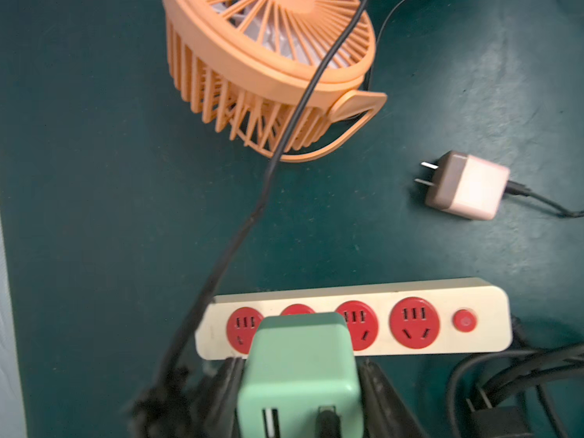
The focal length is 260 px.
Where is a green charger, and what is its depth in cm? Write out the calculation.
Position in the image: (299, 379)
Opposite edges: (239, 391), (359, 383)
Size in pixels = sqrt((359 - 239)**2 + (391 - 383)**2) = 120 px
Physical size ~ 3.6 cm
Distance = focal length * physical size / size in pixels = 260 * 3.6 / 120 = 7.8 cm
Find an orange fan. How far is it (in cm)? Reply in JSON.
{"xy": [247, 49], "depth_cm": 12.7}
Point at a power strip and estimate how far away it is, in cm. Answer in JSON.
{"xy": [445, 316], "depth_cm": 19.7}
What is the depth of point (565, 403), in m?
0.208
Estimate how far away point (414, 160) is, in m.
0.227
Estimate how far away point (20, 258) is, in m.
0.283
